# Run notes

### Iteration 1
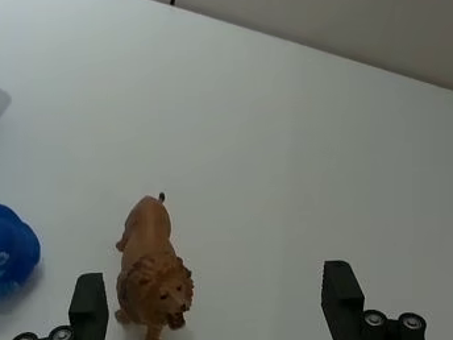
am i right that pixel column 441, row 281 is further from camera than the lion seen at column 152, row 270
yes
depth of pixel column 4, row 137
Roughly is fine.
14 inches
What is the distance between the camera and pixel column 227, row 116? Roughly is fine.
17 inches

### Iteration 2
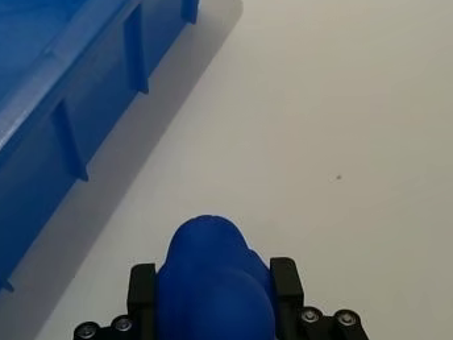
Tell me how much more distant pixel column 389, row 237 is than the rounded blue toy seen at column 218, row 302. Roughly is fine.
2 inches

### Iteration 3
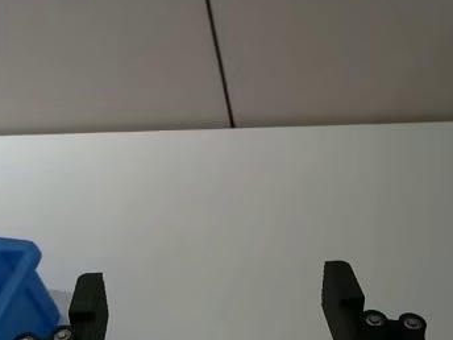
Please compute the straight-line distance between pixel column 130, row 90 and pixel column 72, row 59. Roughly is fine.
3 inches
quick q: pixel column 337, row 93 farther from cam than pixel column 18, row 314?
yes

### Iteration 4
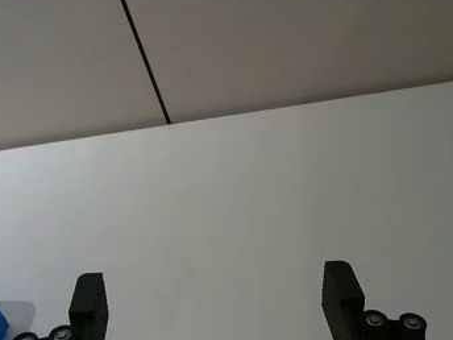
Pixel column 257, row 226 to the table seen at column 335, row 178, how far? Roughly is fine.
3 inches
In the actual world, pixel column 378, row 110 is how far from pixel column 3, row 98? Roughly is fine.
16 inches
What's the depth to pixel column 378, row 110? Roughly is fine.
20 inches
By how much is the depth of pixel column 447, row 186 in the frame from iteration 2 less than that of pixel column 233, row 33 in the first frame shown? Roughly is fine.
13 inches
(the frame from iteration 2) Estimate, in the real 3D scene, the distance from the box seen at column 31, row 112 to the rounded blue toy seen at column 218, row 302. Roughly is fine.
3 inches
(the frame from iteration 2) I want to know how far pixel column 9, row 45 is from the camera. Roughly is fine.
9 inches
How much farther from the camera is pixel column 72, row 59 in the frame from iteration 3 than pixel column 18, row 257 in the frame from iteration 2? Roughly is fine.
15 inches
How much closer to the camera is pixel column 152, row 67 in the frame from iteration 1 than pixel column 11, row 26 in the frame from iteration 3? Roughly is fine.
3 inches
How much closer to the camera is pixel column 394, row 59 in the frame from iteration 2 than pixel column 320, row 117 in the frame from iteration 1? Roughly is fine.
9 inches
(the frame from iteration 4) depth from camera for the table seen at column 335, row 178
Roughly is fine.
18 inches
